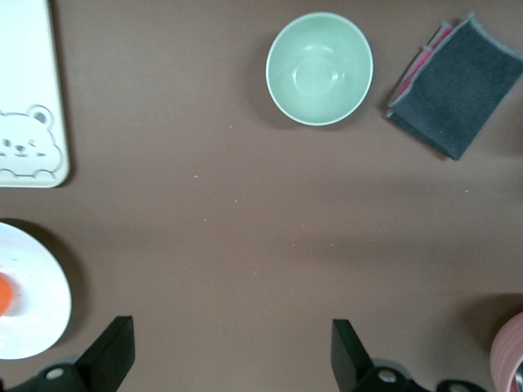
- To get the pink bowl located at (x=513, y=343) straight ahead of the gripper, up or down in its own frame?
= down
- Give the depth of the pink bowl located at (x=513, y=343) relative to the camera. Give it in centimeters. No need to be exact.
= 43
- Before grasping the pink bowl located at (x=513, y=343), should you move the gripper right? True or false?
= True.
